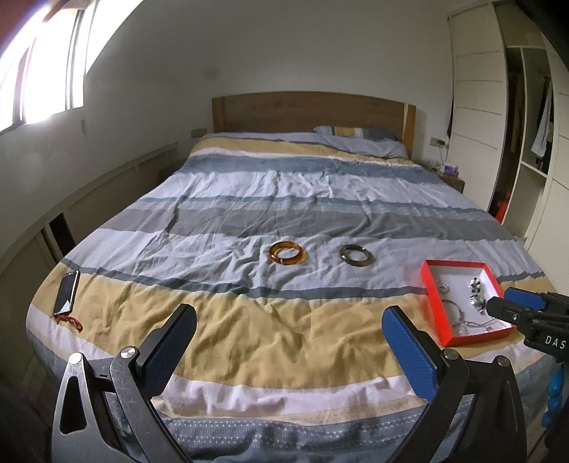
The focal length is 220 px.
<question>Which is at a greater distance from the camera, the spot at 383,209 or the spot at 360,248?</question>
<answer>the spot at 383,209</answer>
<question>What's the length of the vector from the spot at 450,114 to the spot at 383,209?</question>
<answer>194 centimeters</answer>
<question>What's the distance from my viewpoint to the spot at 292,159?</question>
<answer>126 centimeters</answer>
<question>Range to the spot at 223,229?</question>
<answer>58 centimeters</answer>
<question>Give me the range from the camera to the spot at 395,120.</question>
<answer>159 centimeters</answer>
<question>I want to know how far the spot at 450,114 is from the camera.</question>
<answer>148 centimeters</answer>
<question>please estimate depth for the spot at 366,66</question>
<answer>139 centimeters</answer>
